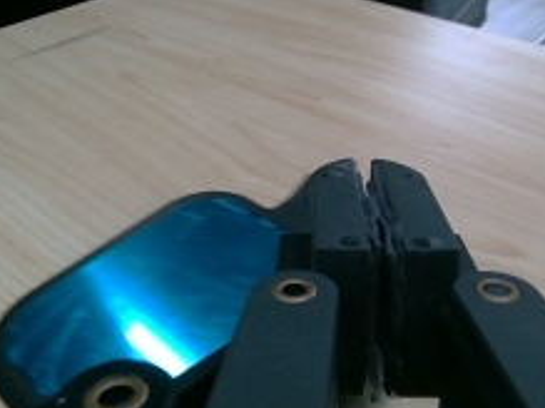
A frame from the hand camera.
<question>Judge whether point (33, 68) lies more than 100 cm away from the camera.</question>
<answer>no</answer>
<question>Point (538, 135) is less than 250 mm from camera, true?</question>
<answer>no</answer>
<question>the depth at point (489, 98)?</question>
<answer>Approximately 36.0 cm.</answer>
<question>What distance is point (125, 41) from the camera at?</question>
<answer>About 46.0 cm from the camera.</answer>
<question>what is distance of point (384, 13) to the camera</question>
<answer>About 48.6 cm from the camera.</answer>
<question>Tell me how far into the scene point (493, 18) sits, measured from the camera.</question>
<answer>The camera is 209.7 cm from point (493, 18).</answer>
